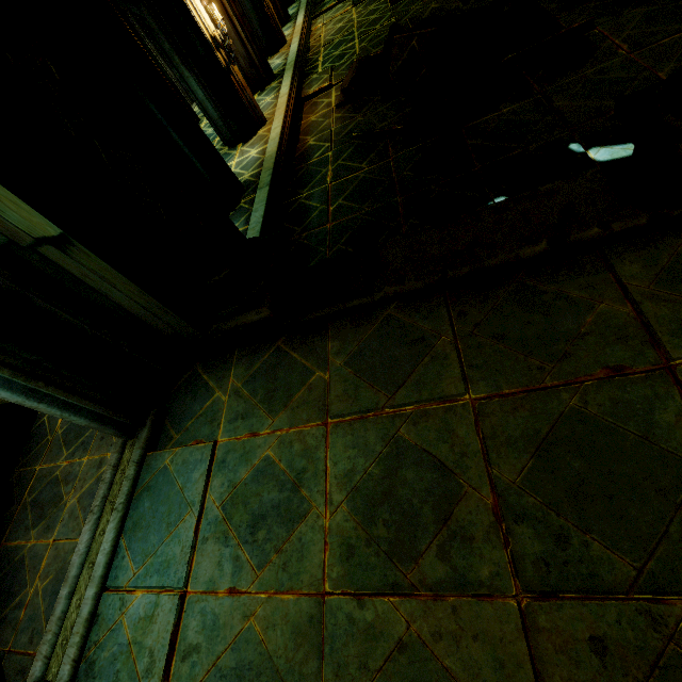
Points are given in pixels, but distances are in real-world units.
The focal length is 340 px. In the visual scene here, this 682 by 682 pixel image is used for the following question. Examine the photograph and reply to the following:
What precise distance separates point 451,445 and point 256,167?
7.12 m

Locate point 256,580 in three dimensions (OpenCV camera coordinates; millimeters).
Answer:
(-574, 1621, 2311)

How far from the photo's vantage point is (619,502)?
5.87ft

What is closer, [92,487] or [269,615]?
[269,615]

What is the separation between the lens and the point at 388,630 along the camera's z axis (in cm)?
185

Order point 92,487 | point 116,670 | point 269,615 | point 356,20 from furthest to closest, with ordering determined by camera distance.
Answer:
point 356,20 → point 92,487 → point 116,670 → point 269,615

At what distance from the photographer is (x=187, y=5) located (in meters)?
6.54

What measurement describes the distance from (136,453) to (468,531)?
9.96 ft

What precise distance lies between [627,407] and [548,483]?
2.11 feet

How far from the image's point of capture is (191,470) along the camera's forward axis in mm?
2990

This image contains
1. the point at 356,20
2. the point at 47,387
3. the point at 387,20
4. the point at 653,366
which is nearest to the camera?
the point at 653,366

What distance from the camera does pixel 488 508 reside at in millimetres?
1984

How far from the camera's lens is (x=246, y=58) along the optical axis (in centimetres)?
934

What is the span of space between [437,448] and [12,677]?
4.65 metres

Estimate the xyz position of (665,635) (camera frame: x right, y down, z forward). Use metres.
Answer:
(1.41, 1.28, 1.48)

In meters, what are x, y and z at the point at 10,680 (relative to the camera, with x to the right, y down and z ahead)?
(-3.16, 3.24, 3.26)

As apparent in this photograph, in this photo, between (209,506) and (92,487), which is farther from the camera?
(92,487)

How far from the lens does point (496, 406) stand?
7.50ft

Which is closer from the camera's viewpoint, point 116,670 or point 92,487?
point 116,670

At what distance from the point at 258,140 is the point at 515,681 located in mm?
9459

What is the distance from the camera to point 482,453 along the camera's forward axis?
7.06 feet

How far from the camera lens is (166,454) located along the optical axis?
10.5 feet

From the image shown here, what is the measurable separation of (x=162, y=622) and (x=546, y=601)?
2461 millimetres
